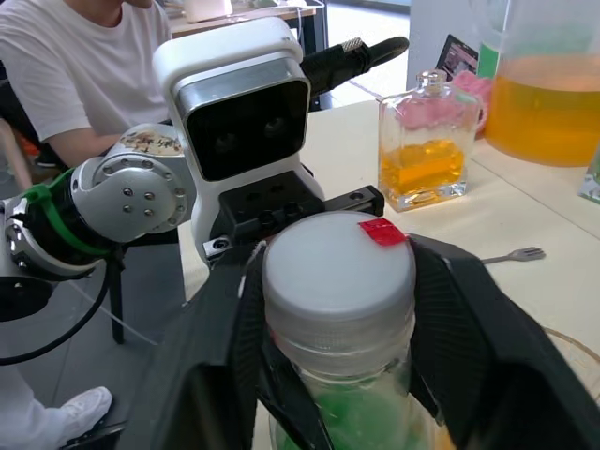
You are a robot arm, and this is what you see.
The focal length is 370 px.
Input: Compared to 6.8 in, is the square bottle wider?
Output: Nope.
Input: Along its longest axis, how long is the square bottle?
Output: 5.7 in.
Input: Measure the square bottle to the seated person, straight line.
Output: 31.4 in.
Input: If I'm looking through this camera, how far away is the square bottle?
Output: 15.3 in.
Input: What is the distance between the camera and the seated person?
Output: 32.1 in.
